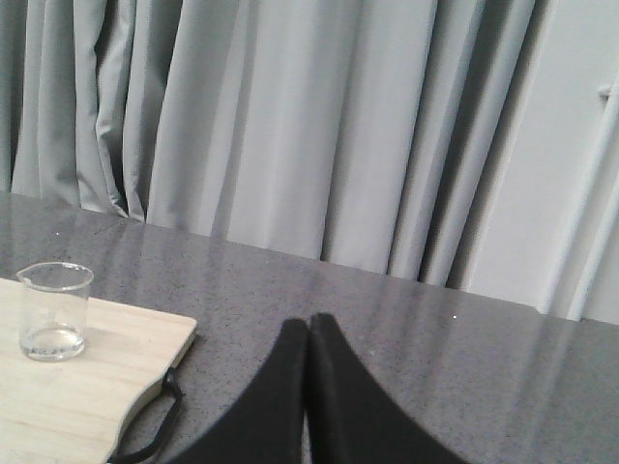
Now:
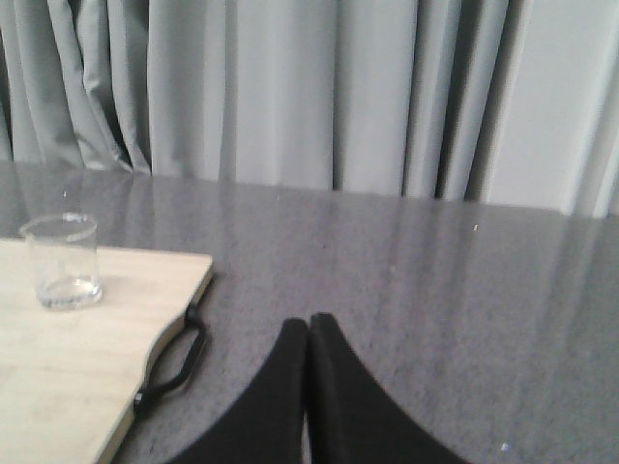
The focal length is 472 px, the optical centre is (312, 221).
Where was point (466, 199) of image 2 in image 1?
[447, 287]
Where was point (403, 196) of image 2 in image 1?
[388, 275]
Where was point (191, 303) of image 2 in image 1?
[171, 366]
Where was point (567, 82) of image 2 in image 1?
[550, 189]
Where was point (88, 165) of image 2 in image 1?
[84, 206]
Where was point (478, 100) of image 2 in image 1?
[467, 194]
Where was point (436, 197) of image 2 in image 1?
[419, 281]
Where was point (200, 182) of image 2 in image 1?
[192, 237]
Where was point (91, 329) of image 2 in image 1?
[69, 384]
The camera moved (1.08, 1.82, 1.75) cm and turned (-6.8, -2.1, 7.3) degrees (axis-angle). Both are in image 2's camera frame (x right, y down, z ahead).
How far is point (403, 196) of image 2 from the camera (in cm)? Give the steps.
In image 1: (388, 275)
Lens distortion: small
Corrected for the turn = (388, 275) rotated by (6.8, 2.1, -7.3) degrees = (408, 208)
Parallax in y = 208 - 196 = 12 px
Pixels from centre = 208 - 221 = -13 px
Depth = (focal length * move down - pixels from centre * move ahead) / parallax = (472 * 1.82 - (-13) * 1.75) / 12 = (859.04 - (-22.75)) / 12 = 881.79 / 12 = 73.5 cm
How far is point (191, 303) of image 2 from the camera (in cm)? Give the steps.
In image 1: (171, 366)
Lens distortion: small
Corrected for the turn = (171, 366) rotated by (6.8, 2.1, -7.3) degrees = (209, 320)
Parallax in x = 209 - 191 = 18 px
Pixels from centre = 209 - 312 = -103 px
Depth = (focal length * move right - pixels from centre * move ahead) / parallax = (472 * 1.08 - (-103) * 1.75) / 18 = (509.76 - (-180.25)) / 18 = 690.01 / 18 = 38.3 cm
